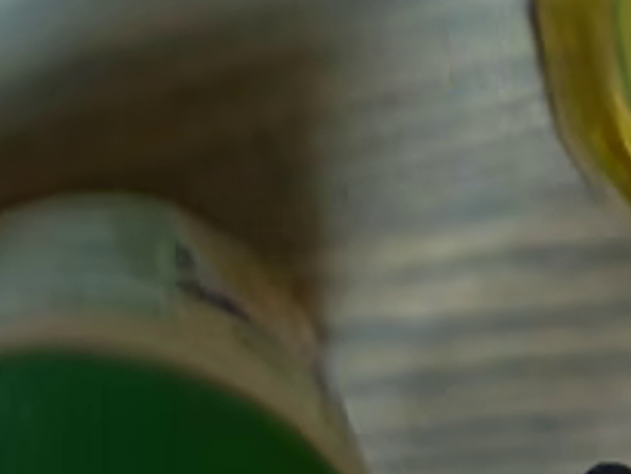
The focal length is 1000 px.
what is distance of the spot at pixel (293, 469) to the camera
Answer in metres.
0.084m
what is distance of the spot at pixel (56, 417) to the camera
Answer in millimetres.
76mm
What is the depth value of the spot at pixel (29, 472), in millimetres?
69mm
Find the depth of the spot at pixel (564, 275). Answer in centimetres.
16.0cm
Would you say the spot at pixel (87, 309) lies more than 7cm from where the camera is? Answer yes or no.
Yes
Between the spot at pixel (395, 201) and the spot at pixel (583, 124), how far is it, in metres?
0.028m
